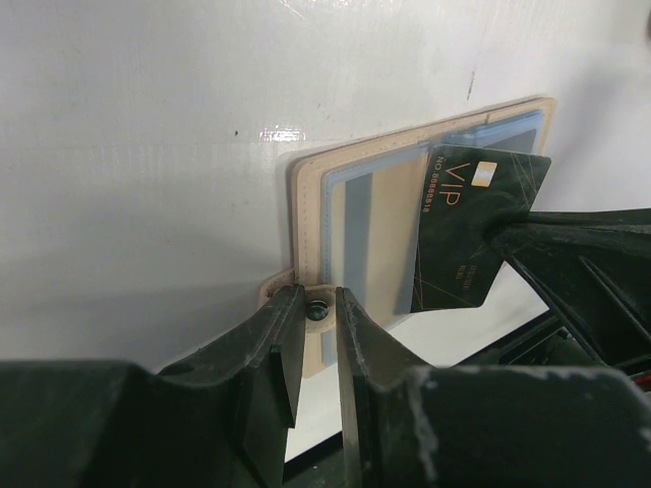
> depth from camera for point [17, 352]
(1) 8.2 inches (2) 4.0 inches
(2) 4.0 inches
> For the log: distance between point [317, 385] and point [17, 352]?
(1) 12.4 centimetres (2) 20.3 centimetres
(1) 12.4 centimetres
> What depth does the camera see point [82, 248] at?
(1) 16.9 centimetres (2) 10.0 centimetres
(2) 10.0 centimetres
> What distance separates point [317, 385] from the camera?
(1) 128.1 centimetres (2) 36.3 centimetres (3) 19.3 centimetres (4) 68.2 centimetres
(3) 19.3 centimetres
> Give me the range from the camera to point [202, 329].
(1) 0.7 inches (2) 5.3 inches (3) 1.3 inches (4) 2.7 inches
(2) 5.3 inches
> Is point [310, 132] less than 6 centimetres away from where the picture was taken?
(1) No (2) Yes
(1) No
